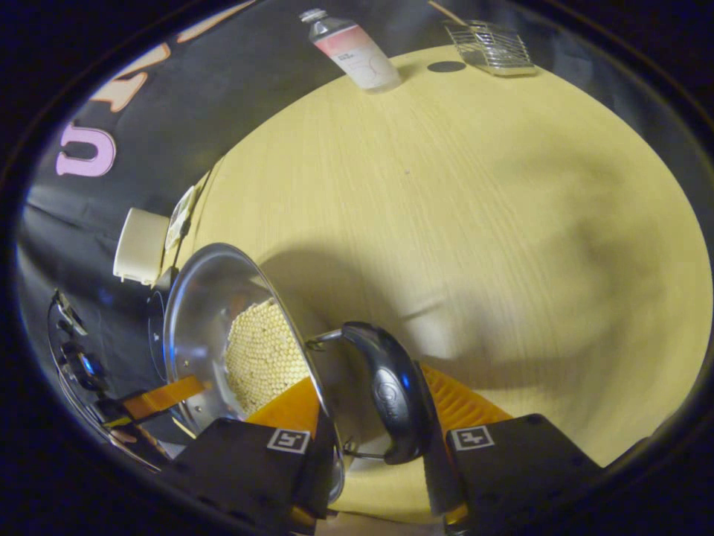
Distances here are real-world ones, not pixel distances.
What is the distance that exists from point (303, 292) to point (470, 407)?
174 millimetres

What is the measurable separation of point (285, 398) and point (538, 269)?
17.0 cm

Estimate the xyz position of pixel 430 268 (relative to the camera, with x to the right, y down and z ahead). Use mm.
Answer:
(51, 0, 160)

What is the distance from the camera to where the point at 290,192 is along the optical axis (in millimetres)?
263

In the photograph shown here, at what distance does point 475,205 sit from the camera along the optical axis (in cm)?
15.1

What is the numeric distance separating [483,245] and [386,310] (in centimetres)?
8.7

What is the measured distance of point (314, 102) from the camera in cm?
31.5

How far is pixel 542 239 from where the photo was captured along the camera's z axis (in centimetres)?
12.2

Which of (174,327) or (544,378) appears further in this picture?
(174,327)

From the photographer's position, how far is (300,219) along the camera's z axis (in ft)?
0.790

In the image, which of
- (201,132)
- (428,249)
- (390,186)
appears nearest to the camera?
(428,249)

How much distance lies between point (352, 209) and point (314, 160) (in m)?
0.111

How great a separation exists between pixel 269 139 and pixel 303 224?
257 millimetres

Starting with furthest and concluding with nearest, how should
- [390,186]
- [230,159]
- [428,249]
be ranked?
1. [230,159]
2. [390,186]
3. [428,249]

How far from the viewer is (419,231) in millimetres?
170

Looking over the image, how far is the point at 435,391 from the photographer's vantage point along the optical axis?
9.6 centimetres

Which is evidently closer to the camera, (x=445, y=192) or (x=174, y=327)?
(x=445, y=192)

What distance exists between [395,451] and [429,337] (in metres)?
0.091

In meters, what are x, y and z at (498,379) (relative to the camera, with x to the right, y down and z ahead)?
(0.090, 0.081, 0.117)

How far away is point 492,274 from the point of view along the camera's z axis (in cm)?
13.7

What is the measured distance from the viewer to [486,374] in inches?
4.83

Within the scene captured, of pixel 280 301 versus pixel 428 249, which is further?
pixel 428 249

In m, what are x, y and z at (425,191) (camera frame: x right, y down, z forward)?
(0.053, -0.069, 0.175)
